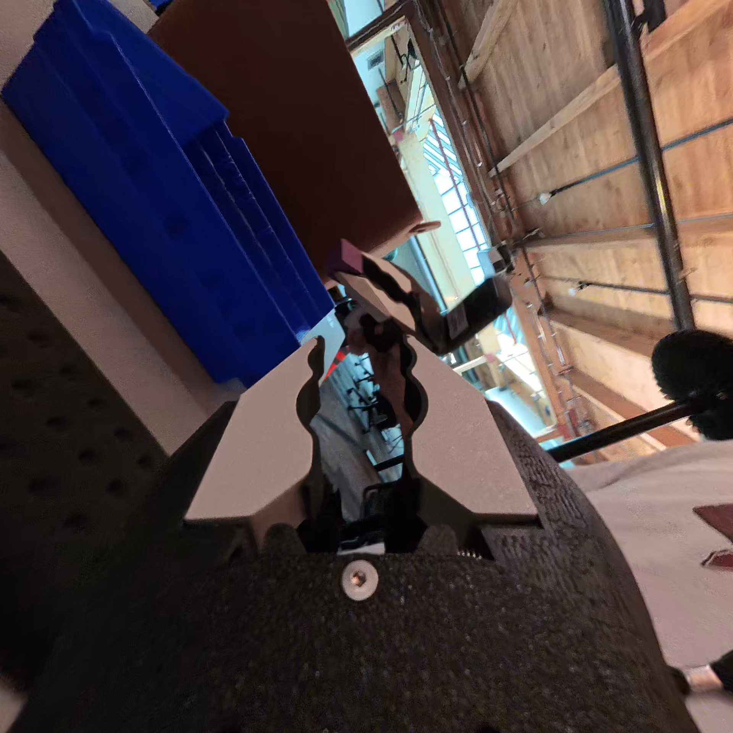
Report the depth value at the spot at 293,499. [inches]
~3 in

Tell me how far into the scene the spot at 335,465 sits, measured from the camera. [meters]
~2.88 m

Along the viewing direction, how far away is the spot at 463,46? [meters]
~4.12 m

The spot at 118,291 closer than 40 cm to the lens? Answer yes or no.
yes

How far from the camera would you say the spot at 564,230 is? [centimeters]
~401 cm

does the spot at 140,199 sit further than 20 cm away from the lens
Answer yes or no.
yes

